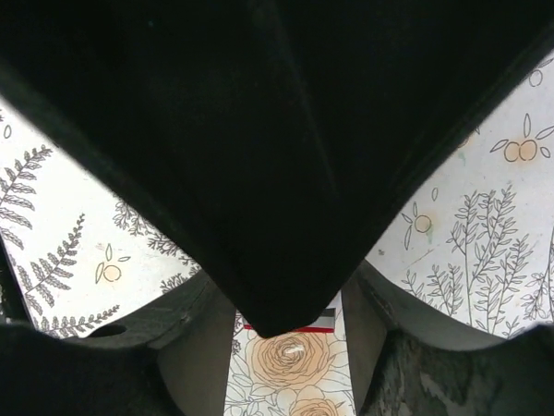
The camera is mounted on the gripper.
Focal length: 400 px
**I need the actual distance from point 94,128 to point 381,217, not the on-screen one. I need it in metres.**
Straight line: 0.044 m.

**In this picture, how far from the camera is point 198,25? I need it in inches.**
Roughly 1.9 in.

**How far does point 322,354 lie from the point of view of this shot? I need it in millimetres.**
194 mm.

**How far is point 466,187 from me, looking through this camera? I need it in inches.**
Point 466,187 sits about 7.0 in away.

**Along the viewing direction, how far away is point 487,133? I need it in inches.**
Roughly 6.8 in.

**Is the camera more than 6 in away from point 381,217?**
no

